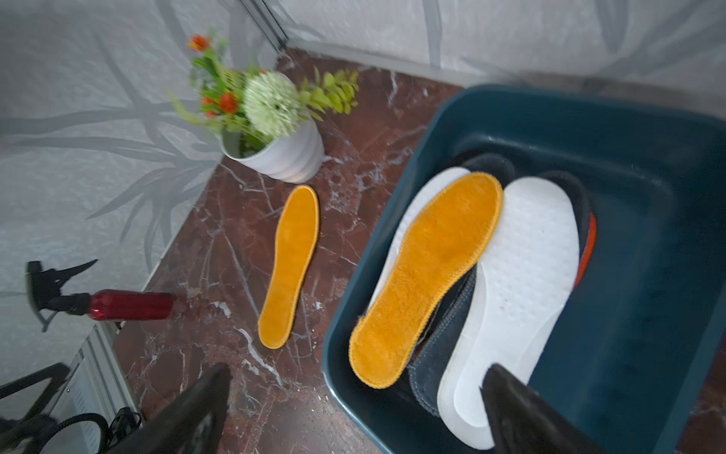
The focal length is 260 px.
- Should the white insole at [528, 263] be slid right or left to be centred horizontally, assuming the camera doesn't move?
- left
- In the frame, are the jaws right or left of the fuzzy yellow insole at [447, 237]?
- left
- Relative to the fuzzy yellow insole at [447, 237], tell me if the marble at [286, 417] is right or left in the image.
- left
